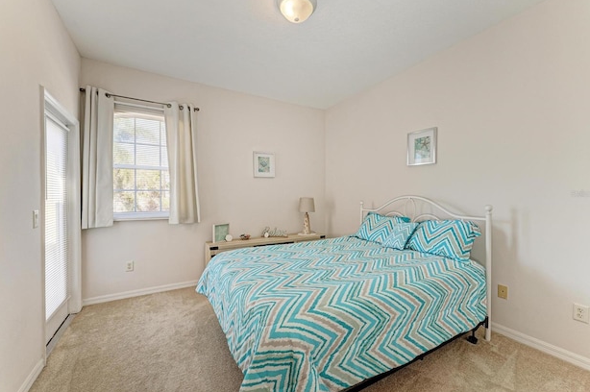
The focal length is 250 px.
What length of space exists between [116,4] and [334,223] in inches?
140

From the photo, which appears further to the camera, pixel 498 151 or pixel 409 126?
pixel 409 126

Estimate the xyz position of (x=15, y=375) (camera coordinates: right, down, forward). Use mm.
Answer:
(-1579, 1014, 1455)

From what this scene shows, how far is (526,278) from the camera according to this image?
2.02 meters

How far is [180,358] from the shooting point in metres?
1.85

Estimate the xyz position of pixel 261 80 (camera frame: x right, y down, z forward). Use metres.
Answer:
(-0.42, -1.48, 3.22)

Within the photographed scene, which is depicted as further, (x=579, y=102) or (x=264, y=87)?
(x=264, y=87)

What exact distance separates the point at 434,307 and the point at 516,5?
7.82 ft

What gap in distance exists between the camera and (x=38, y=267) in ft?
5.85

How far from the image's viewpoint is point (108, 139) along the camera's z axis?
2775 millimetres

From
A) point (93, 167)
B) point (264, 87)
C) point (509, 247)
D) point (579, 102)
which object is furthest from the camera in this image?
point (264, 87)

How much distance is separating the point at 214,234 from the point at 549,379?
3285 mm

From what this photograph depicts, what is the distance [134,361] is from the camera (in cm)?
182

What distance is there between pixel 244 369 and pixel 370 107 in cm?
327

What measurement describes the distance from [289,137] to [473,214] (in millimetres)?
2677

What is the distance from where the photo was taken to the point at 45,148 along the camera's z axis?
1.88 m

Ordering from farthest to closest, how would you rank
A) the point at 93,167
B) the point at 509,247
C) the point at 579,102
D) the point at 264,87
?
the point at 264,87, the point at 93,167, the point at 509,247, the point at 579,102

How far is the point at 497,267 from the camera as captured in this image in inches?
86.1

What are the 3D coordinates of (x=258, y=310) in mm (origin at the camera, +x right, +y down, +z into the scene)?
(-180, 575, 1271)

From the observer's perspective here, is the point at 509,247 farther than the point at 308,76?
No

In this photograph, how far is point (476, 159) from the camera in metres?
2.31

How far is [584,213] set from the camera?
1738 millimetres

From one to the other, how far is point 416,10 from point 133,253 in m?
3.72
